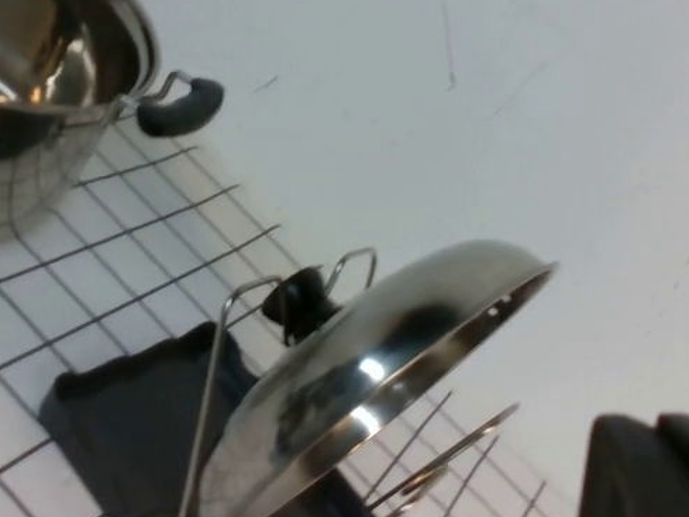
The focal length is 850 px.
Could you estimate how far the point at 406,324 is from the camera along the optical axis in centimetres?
30.7

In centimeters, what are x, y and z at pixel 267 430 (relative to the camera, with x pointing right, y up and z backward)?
(-3.0, -6.6, -33.0)

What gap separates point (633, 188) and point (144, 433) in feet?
1.166

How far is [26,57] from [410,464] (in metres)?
0.396

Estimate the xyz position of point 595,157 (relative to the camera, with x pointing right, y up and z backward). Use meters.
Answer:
(0.170, 0.069, -0.590)

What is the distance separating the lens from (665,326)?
1.987ft

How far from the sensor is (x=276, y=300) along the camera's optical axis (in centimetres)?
42.7

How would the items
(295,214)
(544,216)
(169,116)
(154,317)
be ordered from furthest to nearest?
(295,214) → (544,216) → (154,317) → (169,116)

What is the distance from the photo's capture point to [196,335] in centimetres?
54.4

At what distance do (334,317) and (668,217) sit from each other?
1.073 ft

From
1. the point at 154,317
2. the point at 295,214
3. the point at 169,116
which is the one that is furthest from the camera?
the point at 295,214

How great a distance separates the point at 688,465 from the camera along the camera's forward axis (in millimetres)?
101

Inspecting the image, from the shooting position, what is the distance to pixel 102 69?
56.4cm

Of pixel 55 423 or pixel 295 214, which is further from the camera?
pixel 295 214

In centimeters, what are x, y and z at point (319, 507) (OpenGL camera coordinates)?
(-1.6, -15.2, -52.5)

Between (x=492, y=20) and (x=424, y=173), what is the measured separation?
12.2cm

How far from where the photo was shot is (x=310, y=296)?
16.68 inches

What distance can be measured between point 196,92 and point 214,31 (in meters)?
0.242

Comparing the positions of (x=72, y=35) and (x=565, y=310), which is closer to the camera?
(x=72, y=35)

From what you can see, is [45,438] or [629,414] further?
[629,414]

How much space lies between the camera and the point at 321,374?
0.318 metres

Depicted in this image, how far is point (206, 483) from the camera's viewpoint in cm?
36.3

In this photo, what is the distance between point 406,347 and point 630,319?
1.183ft
